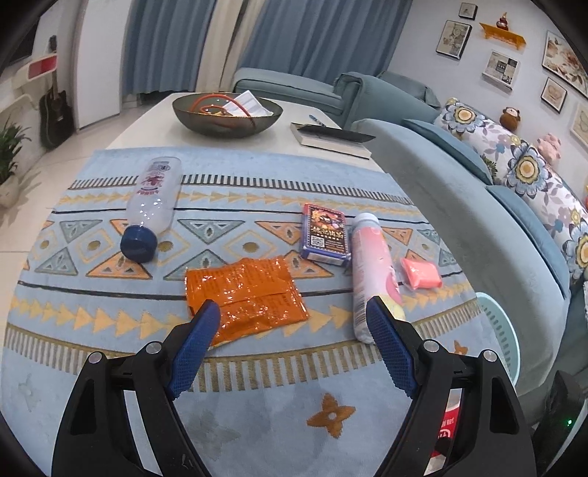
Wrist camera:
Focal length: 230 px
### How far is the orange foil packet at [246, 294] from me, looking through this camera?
19.9 cm

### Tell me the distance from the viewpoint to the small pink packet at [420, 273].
27.3 cm

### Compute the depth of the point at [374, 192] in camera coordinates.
44.1 cm

